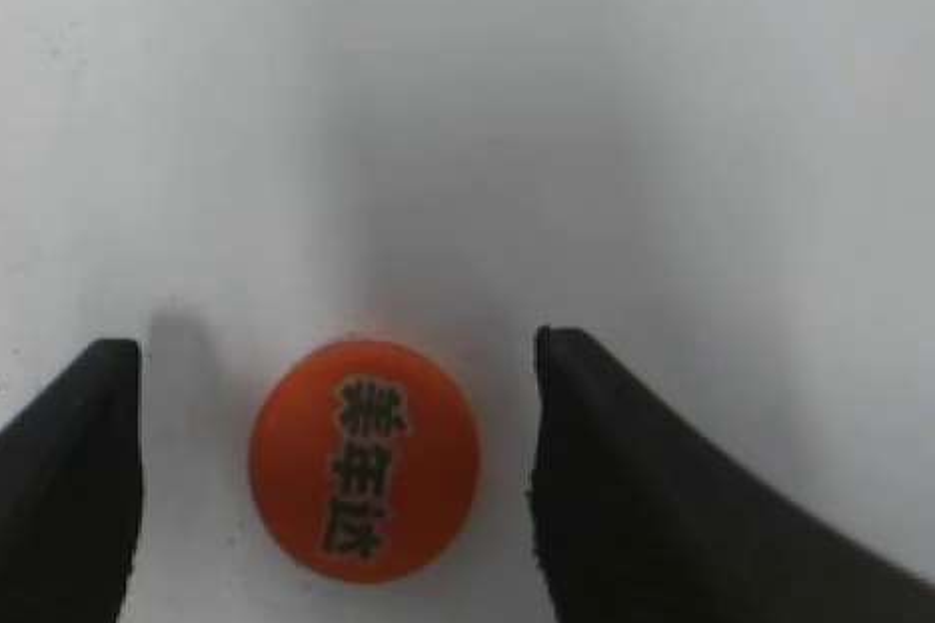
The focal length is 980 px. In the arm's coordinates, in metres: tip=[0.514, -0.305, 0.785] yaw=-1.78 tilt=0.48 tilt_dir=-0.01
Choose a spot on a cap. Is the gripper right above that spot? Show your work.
Cap: pixel (364, 458)
Going straight down, the gripper lands at: (339, 414)
Gap right in the picture ~ 0.004 m
Gap up in the picture ~ -0.004 m
Picture right, in the arm's axes = (cos(yaw), sin(yaw)) = (cos(-1.78), sin(-1.78)) = (-0.208, -0.978)
Picture up, in the arm's axes = (-sin(yaw), cos(yaw)) = (0.978, -0.208)
Move = gap right * picture right + gap up * picture up = 0.004 * (-0.208, -0.978) + (-0.004) * (0.978, -0.208) = (-0.005, -0.003) m
Target = tip + move = (0.514, -0.305) + (-0.005, -0.003) = (0.509, -0.308) m
Distance to move = sqrt((-0.005)**2 + (-0.003)**2) = 0.006 m
Lined up (within 0.02 m)? 0.006 < 0.02, so yes
